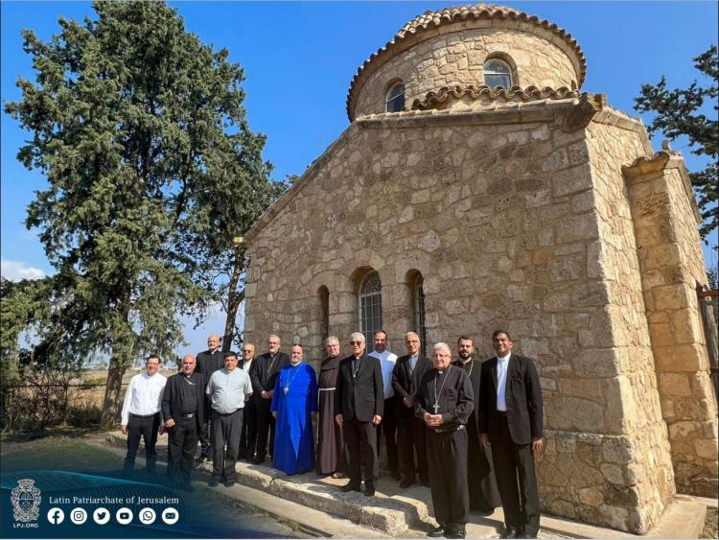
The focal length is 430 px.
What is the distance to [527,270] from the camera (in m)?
5.16

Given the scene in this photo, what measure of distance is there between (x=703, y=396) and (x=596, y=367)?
1788 millimetres

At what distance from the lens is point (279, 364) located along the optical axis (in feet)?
21.3

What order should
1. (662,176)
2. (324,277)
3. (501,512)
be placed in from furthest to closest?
1. (324,277)
2. (662,176)
3. (501,512)

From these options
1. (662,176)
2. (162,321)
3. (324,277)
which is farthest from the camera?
(162,321)

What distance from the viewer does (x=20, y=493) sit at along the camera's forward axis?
16.4 ft

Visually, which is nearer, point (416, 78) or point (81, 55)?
point (416, 78)

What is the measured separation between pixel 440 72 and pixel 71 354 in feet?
43.1

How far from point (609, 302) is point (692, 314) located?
1748 millimetres

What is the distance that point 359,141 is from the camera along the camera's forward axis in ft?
24.8

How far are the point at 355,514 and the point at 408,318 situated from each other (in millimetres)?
2717

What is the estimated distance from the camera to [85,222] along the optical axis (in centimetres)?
1316

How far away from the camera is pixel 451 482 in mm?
4098

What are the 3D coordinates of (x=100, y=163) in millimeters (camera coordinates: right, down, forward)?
(-8261, -3390, 13680)

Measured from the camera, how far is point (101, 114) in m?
13.7

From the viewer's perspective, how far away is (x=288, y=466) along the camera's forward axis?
5840 mm

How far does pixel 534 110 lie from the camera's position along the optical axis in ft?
17.5

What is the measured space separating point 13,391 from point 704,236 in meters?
21.7

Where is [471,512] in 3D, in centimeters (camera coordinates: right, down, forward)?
(122, 265, 469)

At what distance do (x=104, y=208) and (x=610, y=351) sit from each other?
45.6 ft

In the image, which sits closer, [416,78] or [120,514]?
[120,514]

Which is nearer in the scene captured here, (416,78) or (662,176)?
(662,176)

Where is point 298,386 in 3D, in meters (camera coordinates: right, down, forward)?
(-0.85, 1.63, 6.02)
